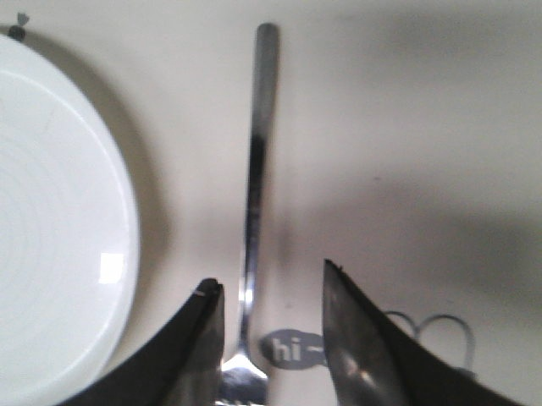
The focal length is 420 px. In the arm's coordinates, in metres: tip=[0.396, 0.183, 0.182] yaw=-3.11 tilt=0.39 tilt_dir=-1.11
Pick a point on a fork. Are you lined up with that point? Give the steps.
Fork: at (243, 384)
Going straight down, the gripper lands at: (302, 266)
Offset right in the picture ≈ -0.023 m
Offset up in the picture ≈ -0.045 m
Picture right, in the arm's axes = (cos(yaw), sin(yaw)) = (cos(-3.11), sin(-3.11)) = (-1.000, -0.032)
Picture up, in the arm's axes = (-sin(yaw), cos(yaw)) = (0.032, -1.000)
Move = offset right · picture right + offset up · picture up = -0.023 · (-1.000, -0.032) + (-0.045) · (0.032, -1.000) = (0.022, 0.046) m
Target = tip + move = (0.396, 0.183) + (0.022, 0.046) = (0.418, 0.229) m
Length of the move = √(0.022² + 0.046²) = 0.051 m
Lined up (within 0.02 m)? 0.051 ≥ 0.02, so no
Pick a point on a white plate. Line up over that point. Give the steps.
White plate: at (70, 233)
Going straight down, the gripper lands at: (302, 266)
Offset right in the picture ≈ -0.102 m
Offset up in the picture ≈ 0.016 m
Picture right, in the arm's axes = (cos(yaw), sin(yaw)) = (cos(-3.11), sin(-3.11)) = (-1.000, -0.032)
Picture up, in the arm's axes = (-sin(yaw), cos(yaw)) = (0.032, -1.000)
Move = offset right · picture right + offset up · picture up = -0.102 · (-1.000, -0.032) + 0.016 · (0.032, -1.000) = (0.103, -0.013) m
Target = tip + move = (0.396, 0.183) + (0.103, -0.013) = (0.499, 0.170) m
Length of the move = √(0.103² + (-0.013)²) = 0.104 m
Lined up before moving (within 0.02 m)? 0.104 ≥ 0.02, so no
